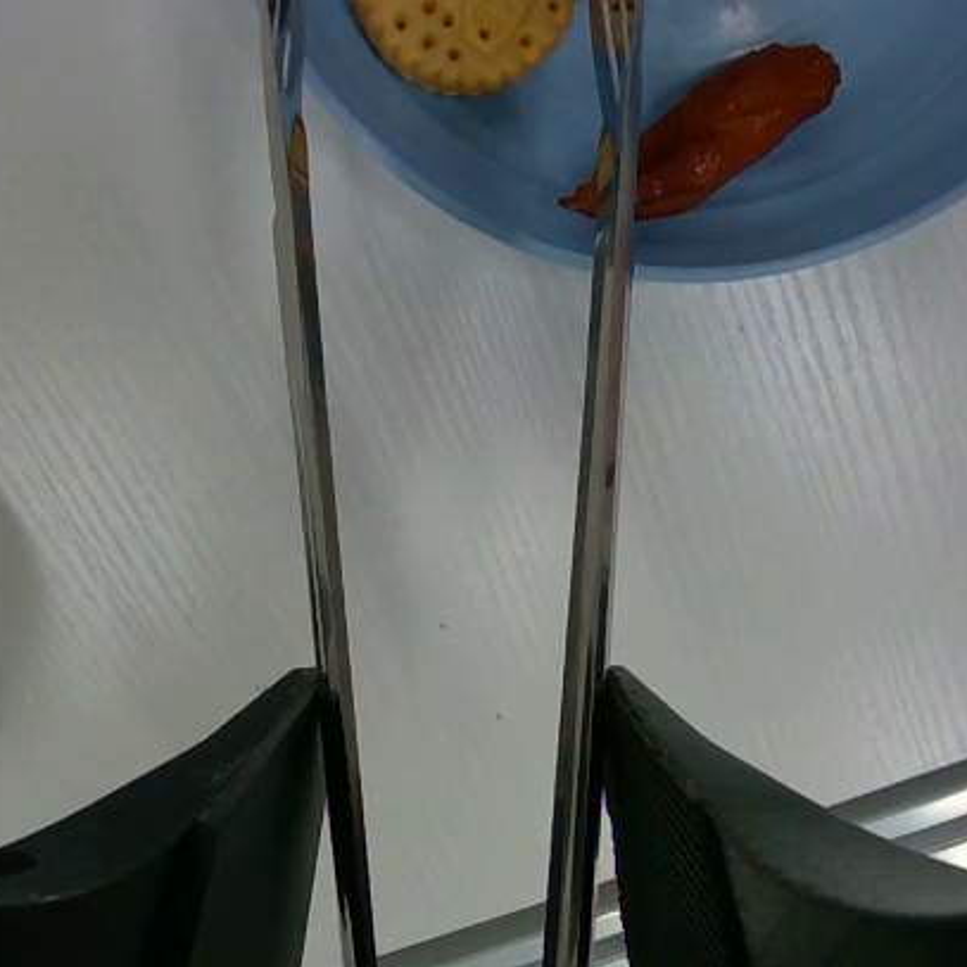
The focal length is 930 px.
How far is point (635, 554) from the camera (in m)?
0.246
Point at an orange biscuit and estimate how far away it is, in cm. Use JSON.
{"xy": [447, 46], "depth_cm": 18.6}
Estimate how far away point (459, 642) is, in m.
0.256
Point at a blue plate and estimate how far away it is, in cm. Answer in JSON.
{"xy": [953, 84], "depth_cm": 19.5}
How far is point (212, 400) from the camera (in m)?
0.230
